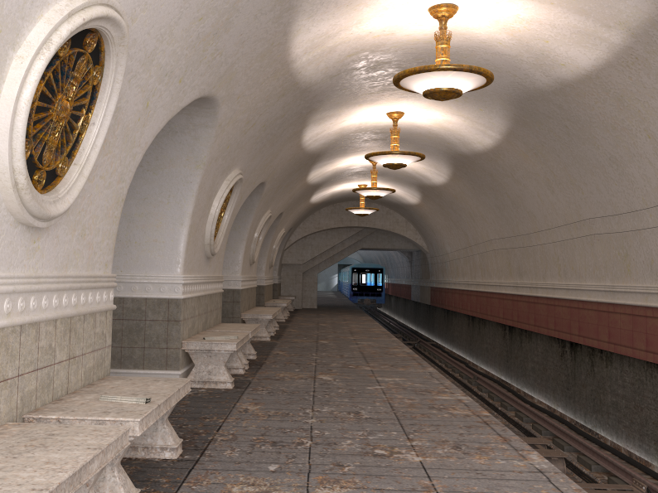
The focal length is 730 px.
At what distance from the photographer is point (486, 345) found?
18621 mm

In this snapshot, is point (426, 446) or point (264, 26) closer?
point (426, 446)

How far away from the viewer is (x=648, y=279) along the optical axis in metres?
9.32

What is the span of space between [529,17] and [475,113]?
12.9 ft

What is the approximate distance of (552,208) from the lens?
40.1ft

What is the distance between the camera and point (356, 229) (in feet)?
90.4

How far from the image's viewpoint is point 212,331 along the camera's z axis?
947 centimetres

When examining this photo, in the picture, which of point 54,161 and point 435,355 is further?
point 435,355

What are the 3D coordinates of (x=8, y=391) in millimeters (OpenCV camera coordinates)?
(-1566, 709, 3548)

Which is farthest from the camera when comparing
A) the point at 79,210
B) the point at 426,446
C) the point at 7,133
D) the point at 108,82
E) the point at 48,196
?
the point at 426,446

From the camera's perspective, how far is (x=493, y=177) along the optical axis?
14.1 metres

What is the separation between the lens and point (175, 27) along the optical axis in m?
4.73

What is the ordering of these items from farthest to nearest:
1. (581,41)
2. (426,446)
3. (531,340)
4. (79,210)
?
(531,340) > (581,41) > (426,446) > (79,210)

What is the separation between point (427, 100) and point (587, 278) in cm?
365

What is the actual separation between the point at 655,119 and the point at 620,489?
393 cm

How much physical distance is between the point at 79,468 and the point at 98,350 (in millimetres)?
2301

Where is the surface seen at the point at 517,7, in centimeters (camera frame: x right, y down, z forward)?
(186, -236, 727)

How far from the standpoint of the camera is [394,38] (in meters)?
8.32

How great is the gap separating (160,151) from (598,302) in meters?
6.88

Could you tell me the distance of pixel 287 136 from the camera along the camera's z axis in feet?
36.0

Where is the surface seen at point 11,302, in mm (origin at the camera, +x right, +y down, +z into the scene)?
(-1551, 276, 3527)

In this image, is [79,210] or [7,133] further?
[79,210]

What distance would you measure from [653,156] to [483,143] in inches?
180
